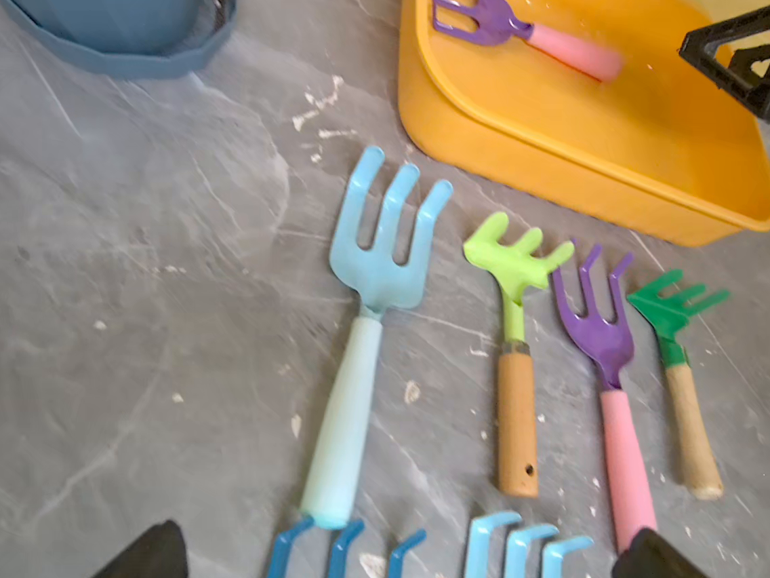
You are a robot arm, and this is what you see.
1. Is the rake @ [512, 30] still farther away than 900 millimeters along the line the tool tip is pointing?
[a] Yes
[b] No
[b] No
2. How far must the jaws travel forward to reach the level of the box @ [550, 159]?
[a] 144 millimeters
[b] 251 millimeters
[b] 251 millimeters
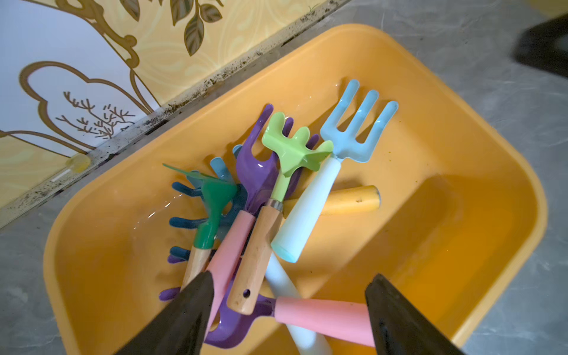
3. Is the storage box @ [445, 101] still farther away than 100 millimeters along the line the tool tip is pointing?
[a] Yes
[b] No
[a] Yes
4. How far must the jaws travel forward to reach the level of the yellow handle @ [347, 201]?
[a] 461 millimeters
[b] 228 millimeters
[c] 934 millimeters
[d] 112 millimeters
[d] 112 millimeters
